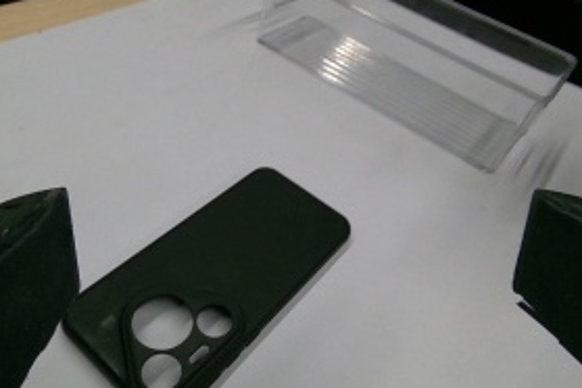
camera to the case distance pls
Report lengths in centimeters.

24.1 cm

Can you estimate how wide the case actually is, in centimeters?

7.5 cm

